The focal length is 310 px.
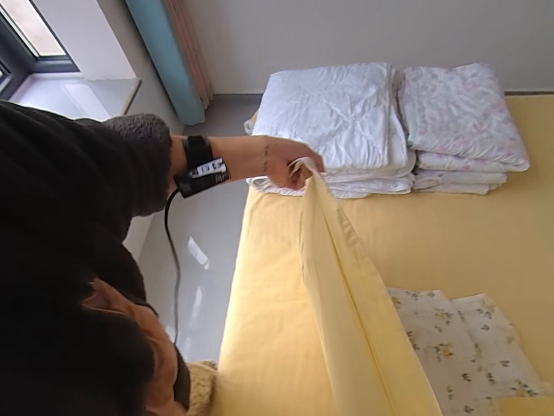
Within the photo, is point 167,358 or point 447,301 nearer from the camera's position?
point 167,358

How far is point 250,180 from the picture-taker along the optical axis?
1.06 meters

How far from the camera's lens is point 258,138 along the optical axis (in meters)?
0.47

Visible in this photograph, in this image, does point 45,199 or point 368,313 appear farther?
point 368,313

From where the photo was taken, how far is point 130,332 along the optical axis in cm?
26.6

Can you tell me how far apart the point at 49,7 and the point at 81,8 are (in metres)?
0.13

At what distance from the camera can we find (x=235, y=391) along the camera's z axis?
0.81 m

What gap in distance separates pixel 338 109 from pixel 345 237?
2.219 feet

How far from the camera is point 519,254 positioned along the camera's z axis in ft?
3.30

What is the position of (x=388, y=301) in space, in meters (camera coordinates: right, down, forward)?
(0.144, 0.120, 0.400)

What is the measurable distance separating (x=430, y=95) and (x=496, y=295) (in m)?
0.70

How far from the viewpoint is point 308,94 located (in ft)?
3.58

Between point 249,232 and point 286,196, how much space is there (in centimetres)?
18.5

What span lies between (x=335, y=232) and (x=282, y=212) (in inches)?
24.41

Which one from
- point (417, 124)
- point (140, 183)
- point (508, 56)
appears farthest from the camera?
point (508, 56)

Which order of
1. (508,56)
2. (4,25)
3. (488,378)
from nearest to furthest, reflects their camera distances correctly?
(488,378) < (508,56) < (4,25)

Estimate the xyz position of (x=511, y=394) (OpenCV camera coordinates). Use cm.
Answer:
(54.6, 43.3, 72.3)

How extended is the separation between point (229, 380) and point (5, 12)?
193.2 centimetres

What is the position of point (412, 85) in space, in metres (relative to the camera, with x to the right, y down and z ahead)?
(0.485, -0.440, 1.112)

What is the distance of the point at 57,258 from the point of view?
240 mm

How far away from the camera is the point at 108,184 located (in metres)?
0.31

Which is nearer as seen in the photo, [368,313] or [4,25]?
[368,313]

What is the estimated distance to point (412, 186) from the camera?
100.4 centimetres
